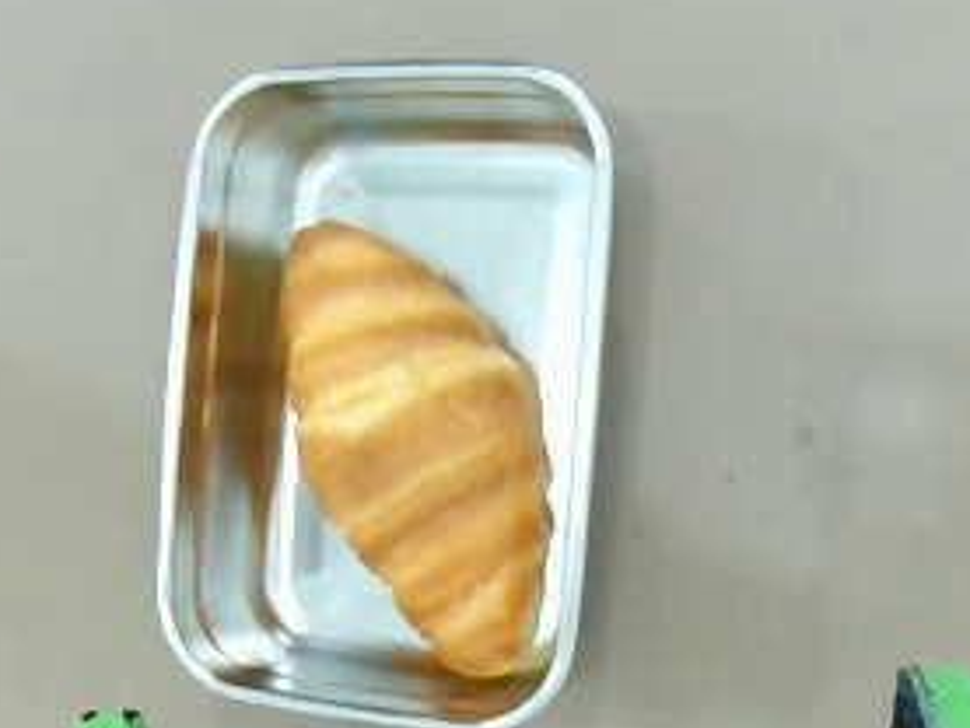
Prompt: What's the distance to the croissant near (414, 407) from the camera position, in cm?
Response: About 34.9 cm

Prompt: What's the distance to the container near (477, 169) from the camera position, in cm?
Response: About 39.3 cm

Prompt: To pick up the croissant near (414, 407), how wide is it across, in cm?
Response: About 6.8 cm

Prompt: What's the biggest dimension of the croissant near (414, 407), in cm?
Response: About 12.9 cm

